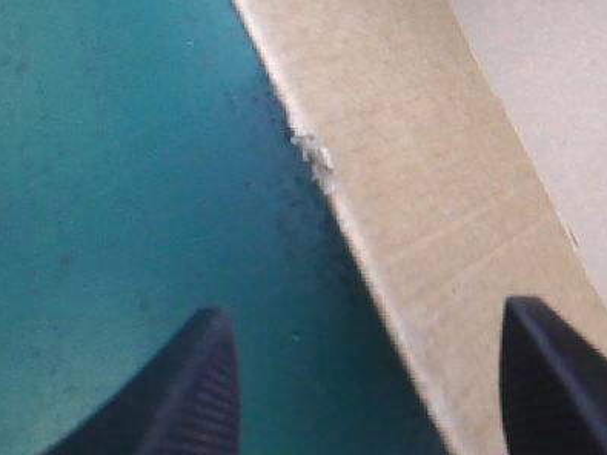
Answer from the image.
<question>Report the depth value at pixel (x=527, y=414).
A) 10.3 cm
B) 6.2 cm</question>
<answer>A</answer>
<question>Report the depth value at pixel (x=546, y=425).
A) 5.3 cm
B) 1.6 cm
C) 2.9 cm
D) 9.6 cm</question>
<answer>D</answer>
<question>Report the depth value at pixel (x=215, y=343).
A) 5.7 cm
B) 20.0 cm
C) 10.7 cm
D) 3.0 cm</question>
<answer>C</answer>
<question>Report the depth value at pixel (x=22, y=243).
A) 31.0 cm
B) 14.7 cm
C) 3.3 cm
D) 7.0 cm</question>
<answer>A</answer>
